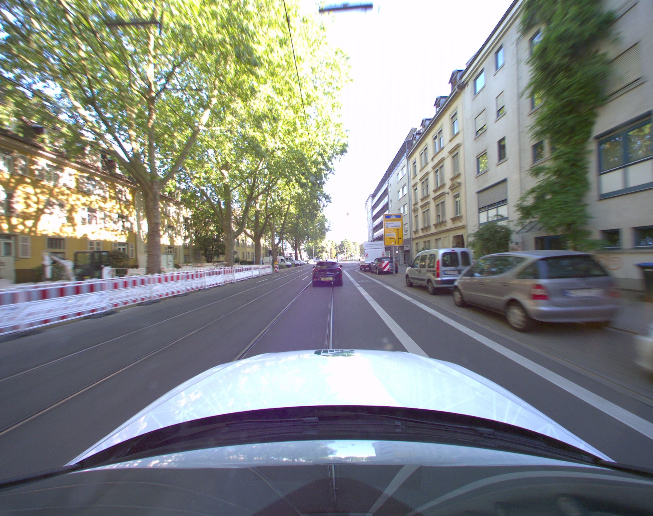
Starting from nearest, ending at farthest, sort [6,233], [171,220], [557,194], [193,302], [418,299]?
[418,299] < [193,302] < [557,194] < [6,233] < [171,220]

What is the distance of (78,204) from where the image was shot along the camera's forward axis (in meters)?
21.4

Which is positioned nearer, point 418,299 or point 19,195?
point 418,299

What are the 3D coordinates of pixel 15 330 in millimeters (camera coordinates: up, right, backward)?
(-1693, -7308, -5664)

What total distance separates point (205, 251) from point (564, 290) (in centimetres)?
4273

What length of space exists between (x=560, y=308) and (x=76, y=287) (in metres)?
13.5

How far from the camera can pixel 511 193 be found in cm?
1418

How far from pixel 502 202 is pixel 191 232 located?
4046cm

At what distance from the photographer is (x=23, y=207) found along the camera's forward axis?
17.6 metres

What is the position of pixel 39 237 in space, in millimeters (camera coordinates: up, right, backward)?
(1403, -22020, -18427)

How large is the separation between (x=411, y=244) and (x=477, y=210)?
15016mm

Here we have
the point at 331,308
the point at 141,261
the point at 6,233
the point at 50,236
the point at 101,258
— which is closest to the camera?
the point at 331,308

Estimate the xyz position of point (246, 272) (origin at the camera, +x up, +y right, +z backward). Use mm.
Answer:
(-1376, -7185, -20698)

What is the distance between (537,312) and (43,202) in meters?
30.1

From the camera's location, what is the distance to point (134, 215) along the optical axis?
27.3 meters

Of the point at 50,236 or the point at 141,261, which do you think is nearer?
the point at 50,236

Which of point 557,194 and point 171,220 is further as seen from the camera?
point 171,220

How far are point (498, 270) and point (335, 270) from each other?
8.05 m

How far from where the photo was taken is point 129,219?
2659 centimetres

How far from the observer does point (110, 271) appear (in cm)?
1495

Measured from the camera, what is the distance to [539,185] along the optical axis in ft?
39.8

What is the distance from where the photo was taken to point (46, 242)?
18905 mm

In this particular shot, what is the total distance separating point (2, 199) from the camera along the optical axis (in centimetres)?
1642
